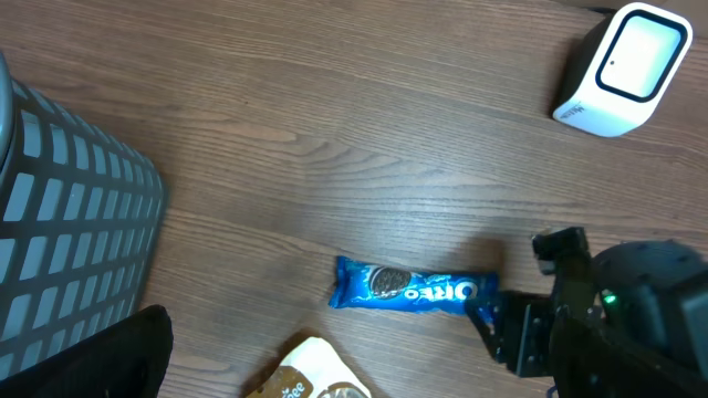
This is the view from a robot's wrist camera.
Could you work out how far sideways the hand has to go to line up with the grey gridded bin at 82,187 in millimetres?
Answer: left: 183 mm
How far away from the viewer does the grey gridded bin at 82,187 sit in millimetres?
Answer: 239 mm
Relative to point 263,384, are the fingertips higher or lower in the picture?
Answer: higher
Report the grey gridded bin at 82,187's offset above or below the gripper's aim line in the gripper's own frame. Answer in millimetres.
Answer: down: 25 mm
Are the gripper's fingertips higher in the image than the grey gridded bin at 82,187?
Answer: no
